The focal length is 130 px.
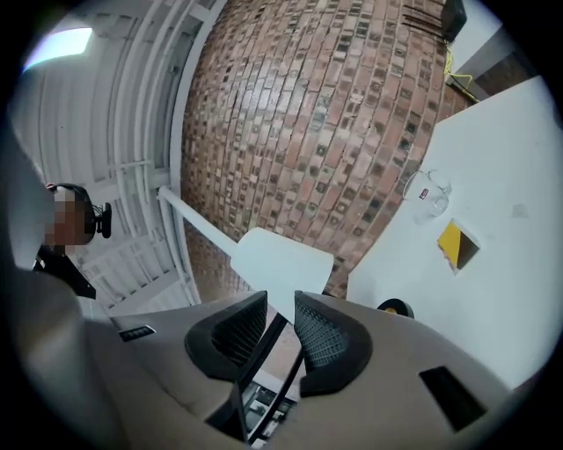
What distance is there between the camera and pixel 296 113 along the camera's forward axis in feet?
2.024

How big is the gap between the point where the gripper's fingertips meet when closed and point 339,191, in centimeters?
70.5

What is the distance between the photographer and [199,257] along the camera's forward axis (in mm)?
2034

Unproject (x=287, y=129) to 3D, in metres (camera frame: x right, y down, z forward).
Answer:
(0.036, -0.565, 0.676)

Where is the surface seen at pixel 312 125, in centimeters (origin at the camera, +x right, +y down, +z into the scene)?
(17.0, -54.5, 60.7)

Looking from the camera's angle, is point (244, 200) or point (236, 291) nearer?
point (244, 200)

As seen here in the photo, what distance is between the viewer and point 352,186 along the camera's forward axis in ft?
2.099

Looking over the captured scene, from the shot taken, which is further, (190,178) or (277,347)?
(277,347)

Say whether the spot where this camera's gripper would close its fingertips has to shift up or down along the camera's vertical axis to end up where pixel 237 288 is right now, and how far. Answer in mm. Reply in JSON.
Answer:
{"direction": "down", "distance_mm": 827}

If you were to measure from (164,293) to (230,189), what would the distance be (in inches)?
113.82

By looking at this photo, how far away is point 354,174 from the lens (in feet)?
2.001

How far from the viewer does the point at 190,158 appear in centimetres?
119.8

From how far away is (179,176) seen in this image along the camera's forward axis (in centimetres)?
145.2

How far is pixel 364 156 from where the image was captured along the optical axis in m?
0.552

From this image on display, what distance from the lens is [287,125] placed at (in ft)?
2.185

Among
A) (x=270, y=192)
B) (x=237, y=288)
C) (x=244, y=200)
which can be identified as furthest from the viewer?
(x=237, y=288)

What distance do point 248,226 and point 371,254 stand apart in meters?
0.938

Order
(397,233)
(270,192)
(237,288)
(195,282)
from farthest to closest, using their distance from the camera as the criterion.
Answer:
(195,282) → (237,288) → (270,192) → (397,233)

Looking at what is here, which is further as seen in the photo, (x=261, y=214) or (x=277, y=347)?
(x=277, y=347)

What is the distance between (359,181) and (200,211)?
161.3 centimetres

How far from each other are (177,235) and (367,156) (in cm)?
245.0

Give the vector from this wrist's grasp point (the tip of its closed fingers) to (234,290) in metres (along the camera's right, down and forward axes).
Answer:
(-0.691, 0.910, 1.715)

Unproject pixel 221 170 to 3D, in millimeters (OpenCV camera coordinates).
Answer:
(-517, -479, 1045)

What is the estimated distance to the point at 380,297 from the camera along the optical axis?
0.403 m

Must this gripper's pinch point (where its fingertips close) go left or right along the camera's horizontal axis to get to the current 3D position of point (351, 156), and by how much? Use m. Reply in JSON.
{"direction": "right", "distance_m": 0.363}

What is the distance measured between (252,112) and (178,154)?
1.225 m

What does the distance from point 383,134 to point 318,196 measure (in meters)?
0.468
